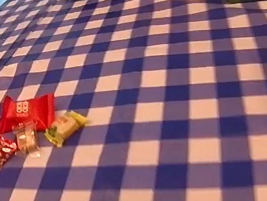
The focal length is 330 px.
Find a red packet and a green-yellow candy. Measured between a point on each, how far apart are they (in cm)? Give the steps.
Red packet: pixel (27, 112), depth ≈ 35.0 cm
Green-yellow candy: pixel (65, 129), depth ≈ 33.4 cm
Offset across the image ≈ 4.9 cm
Depth offset = 35.0 − 33.4 = 1.6 cm
Distance = √(offset across the image² + depth offset²) = √(4.9² + 1.6²) = 5.2 cm
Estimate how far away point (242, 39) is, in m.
0.377
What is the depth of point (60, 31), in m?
0.520
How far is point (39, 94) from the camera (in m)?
0.406
